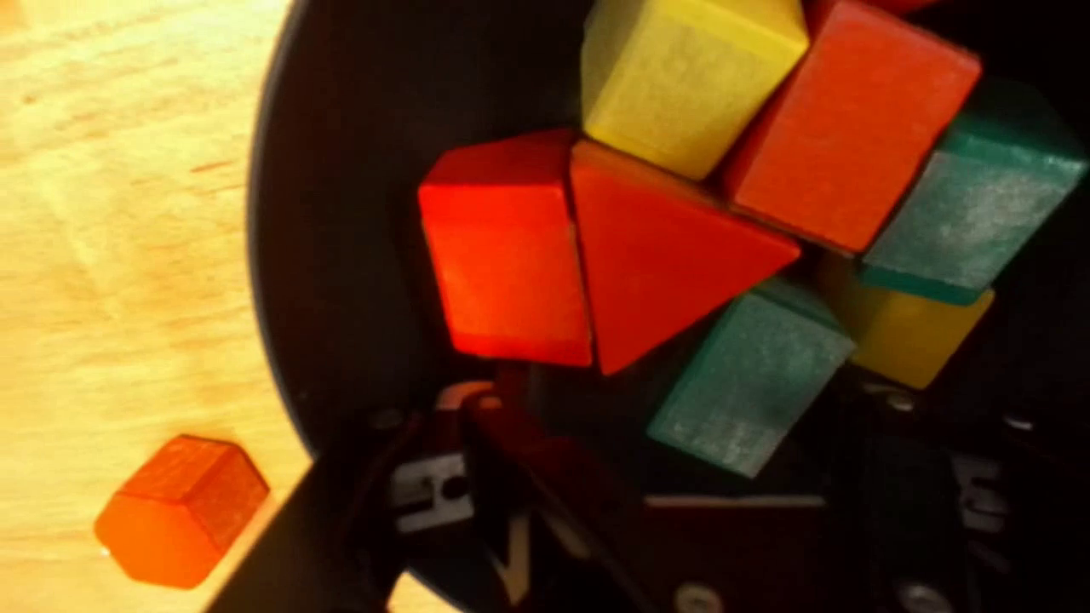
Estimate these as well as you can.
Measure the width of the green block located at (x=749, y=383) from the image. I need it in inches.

approx. 1.1 in

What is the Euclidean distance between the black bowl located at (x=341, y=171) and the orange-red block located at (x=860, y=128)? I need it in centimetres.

approx. 8.5 cm

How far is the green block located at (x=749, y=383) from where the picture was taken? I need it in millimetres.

approx. 128 mm

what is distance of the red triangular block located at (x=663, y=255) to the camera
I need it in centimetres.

approx. 11.0 cm

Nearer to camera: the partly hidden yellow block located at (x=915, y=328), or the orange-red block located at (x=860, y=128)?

the orange-red block

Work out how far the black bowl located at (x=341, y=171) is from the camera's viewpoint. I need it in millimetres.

approx. 105 mm

